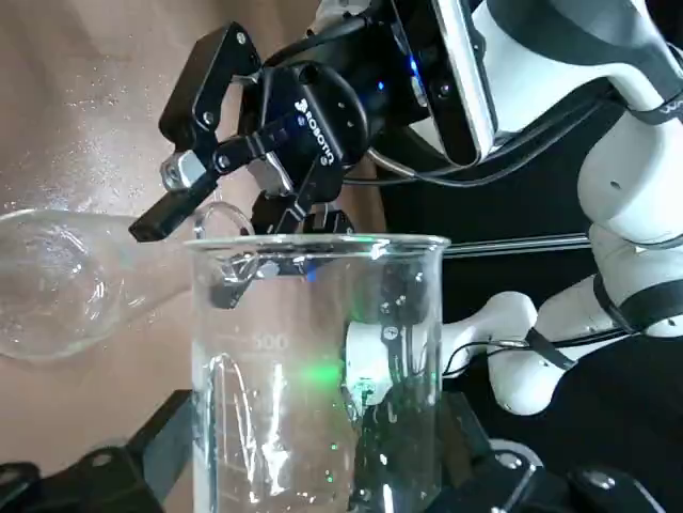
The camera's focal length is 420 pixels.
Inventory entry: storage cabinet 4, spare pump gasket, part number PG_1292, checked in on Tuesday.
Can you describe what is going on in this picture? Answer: A white robot arm with a black gripper holds a clear glass flask tipped on its side behind a clear glass beaker, with parts of another black gripper at the bottom edge.
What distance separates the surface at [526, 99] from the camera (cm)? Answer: It's 29.6 cm away.
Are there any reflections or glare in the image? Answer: Yes, bright glare on the glass
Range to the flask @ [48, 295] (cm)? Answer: About 27.1 cm.
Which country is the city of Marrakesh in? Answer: Morocco
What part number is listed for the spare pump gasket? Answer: The spare pump gasket's part number is PG_1292.
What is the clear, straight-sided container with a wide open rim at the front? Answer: A glass beaker
